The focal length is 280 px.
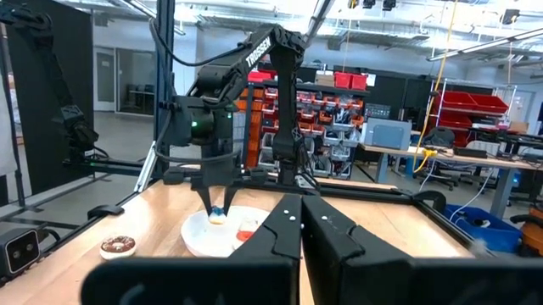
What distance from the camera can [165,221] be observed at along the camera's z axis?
532 mm

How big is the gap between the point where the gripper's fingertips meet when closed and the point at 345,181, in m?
0.82

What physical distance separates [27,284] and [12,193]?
2572mm

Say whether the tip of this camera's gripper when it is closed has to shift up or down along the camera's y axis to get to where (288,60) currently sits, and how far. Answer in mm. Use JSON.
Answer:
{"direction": "up", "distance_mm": 237}

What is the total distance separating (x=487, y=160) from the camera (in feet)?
7.57

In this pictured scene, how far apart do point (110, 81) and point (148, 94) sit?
25.11 inches

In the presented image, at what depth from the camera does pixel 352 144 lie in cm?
231.9

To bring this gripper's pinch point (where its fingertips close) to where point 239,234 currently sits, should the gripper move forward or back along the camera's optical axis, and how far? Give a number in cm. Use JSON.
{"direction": "forward", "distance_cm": 37.2}

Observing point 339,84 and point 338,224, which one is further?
point 339,84

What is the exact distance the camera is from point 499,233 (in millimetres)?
2294

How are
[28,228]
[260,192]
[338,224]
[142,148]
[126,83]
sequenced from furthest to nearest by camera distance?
[126,83] → [142,148] → [260,192] → [28,228] → [338,224]

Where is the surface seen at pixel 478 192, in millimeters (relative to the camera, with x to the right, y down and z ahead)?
(2607, 487, 3442)

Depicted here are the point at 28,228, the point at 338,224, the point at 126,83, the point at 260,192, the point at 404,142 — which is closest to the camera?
the point at 338,224

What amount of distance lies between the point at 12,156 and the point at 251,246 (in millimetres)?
2791

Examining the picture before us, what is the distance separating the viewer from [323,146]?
2.42m

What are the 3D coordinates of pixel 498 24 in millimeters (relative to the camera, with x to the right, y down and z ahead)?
(3511, -2036, 4233)

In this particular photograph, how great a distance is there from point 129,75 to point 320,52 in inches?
131.63

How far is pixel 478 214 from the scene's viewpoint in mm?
2508

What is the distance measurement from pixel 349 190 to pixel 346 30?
4647mm

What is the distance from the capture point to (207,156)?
0.45m

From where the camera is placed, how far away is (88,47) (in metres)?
2.75

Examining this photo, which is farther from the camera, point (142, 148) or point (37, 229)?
point (142, 148)

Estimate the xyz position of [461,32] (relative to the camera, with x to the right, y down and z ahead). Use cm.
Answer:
(321.0, -208.7, 463.8)

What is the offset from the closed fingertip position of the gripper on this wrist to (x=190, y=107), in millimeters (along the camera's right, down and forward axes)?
(-134, -89, 299)

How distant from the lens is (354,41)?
4767 mm

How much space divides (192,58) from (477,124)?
450.3 centimetres

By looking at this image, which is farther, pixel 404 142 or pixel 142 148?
pixel 142 148
